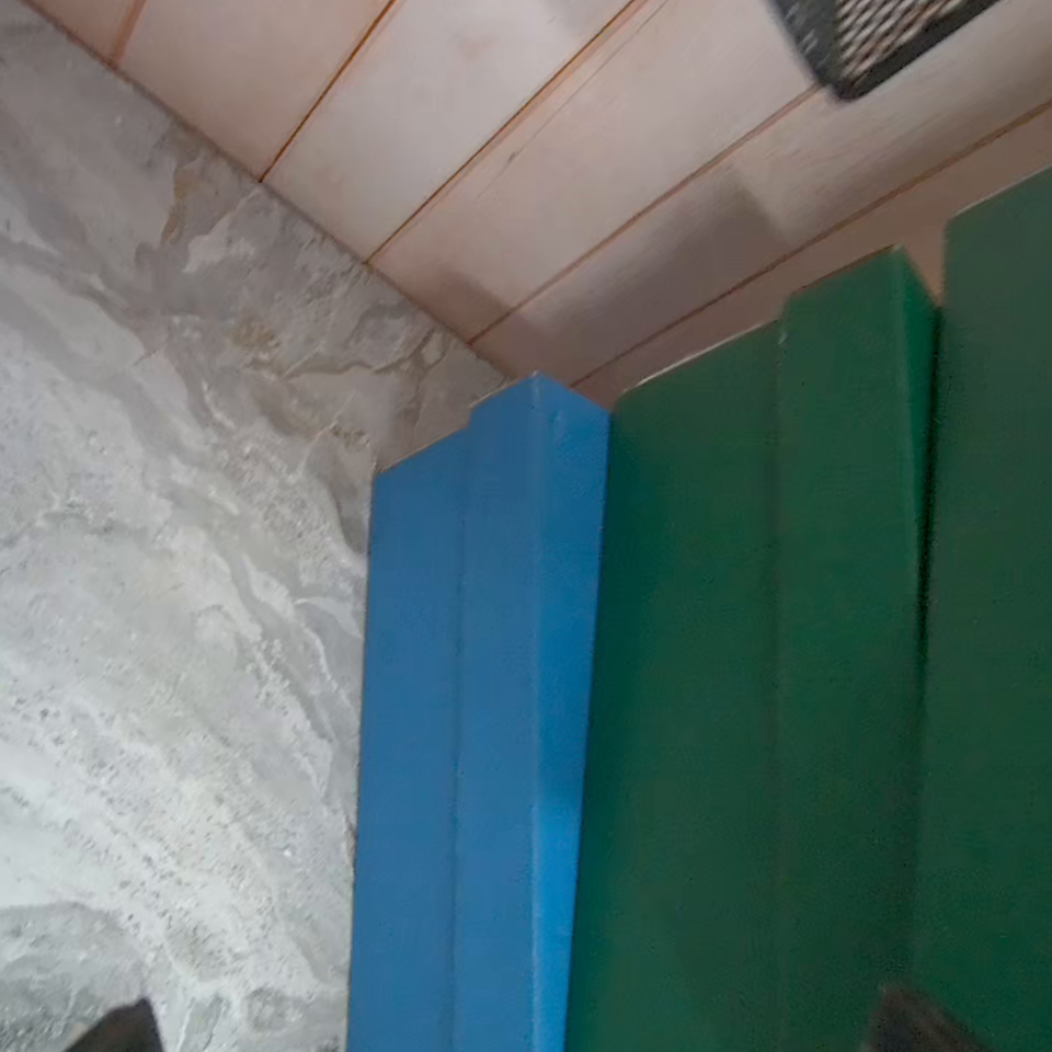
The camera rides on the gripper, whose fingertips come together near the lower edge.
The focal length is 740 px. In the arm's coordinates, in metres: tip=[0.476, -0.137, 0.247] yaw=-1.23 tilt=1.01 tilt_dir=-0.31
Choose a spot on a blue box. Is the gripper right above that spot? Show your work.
Blue box: pixel (461, 789)
Going straight down, the gripper lands at: (59, 904)
Gap right in the picture ≈ 0.109 m
Gap up in the picture ≈ 0.037 m
Picture right, in the arm's axes = (cos(yaw), sin(yaw)) = (cos(-1.23), sin(-1.23)) = (0.334, -0.942)
Picture up, in the arm's axes = (-sin(yaw), cos(yaw)) = (0.942, 0.334)
Move = gap right × picture right + gap up × picture up = 0.109 × (0.334, -0.942) + 0.037 × (0.942, 0.334) = (0.071, -0.090) m
Goal = tip + move = (0.476, -0.137) + (0.071, -0.090) = (0.547, -0.227) m
Length of the move = √(0.071² + (-0.090)²) = 0.115 m
Lined up (within 0.02 m)? 0.115 ≥ 0.02, so no
